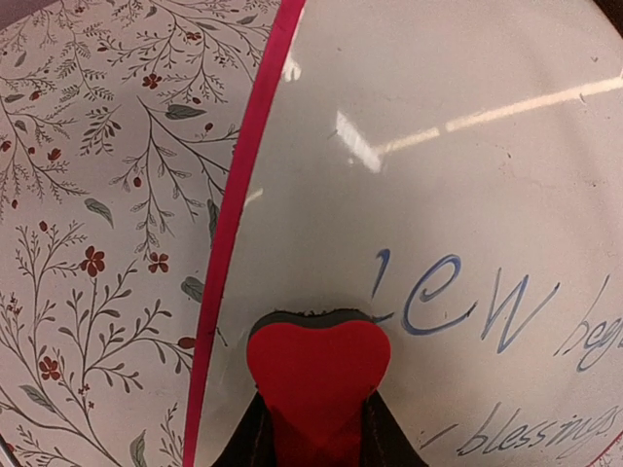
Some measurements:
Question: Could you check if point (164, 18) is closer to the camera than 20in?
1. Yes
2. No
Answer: 1

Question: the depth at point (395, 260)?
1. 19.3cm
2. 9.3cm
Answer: 2

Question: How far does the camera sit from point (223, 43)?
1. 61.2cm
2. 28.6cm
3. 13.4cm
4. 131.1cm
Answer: 2

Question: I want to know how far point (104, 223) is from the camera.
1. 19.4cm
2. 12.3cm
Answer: 1

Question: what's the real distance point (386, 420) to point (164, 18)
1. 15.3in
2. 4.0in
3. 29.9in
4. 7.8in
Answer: 1

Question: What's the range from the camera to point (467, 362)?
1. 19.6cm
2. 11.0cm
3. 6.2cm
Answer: 2

